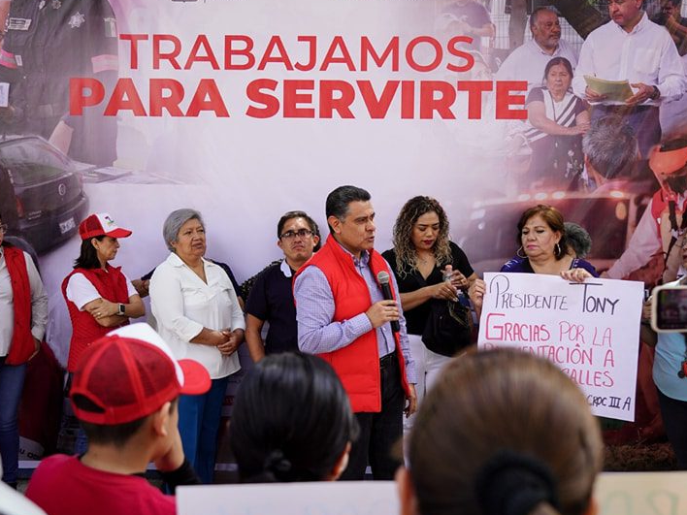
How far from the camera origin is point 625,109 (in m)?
5.67

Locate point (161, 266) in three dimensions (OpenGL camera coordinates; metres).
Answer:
(-1.17, -0.06, -5.34)

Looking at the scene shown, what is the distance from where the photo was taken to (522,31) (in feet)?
18.5

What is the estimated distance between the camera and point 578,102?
567 cm

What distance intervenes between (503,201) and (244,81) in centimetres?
193

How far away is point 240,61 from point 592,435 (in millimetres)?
4821

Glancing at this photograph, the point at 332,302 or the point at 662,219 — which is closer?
the point at 332,302

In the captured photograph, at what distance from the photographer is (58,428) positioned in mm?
5811

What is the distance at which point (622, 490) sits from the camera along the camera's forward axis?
163 cm

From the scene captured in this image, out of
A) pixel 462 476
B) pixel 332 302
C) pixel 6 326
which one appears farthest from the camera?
pixel 6 326

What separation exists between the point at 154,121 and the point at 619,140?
3143mm

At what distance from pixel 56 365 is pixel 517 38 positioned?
12.7 feet

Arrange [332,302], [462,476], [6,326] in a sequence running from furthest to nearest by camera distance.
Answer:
[6,326] → [332,302] → [462,476]

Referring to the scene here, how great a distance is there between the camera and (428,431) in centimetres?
119

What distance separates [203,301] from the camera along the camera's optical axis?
531 centimetres

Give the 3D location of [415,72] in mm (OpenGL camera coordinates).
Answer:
(487, 1251, -5670)

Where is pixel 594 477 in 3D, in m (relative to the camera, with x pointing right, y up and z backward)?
(0.36, -0.31, -1.20)

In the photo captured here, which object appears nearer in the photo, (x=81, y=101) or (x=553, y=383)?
(x=553, y=383)

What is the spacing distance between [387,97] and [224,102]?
3.63 ft

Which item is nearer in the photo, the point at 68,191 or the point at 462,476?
the point at 462,476

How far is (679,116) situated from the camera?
5668mm

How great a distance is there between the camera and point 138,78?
18.5 feet

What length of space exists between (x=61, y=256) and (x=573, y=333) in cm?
345
